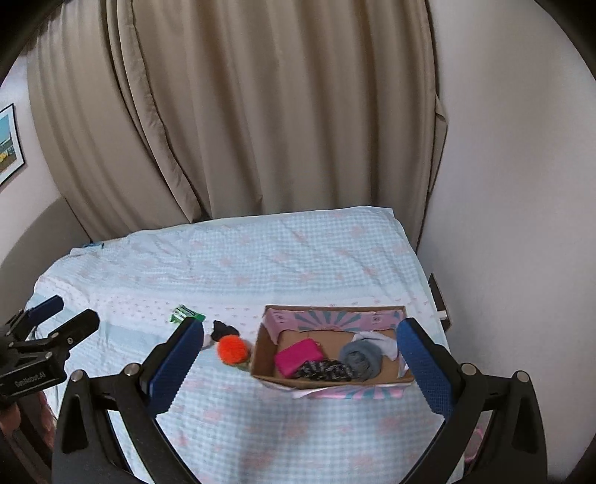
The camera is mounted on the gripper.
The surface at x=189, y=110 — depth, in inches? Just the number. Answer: 28.3
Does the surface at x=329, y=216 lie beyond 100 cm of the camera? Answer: nope
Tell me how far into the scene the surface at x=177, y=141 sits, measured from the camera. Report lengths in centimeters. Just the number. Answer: 80.3
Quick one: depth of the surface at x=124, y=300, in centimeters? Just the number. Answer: 69.6
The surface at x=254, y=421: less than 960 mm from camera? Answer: yep
